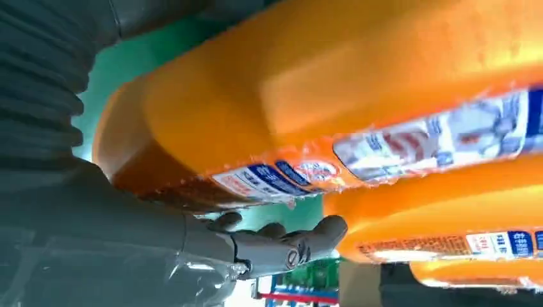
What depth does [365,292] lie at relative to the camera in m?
0.665

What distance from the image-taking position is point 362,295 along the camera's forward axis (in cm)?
67.1
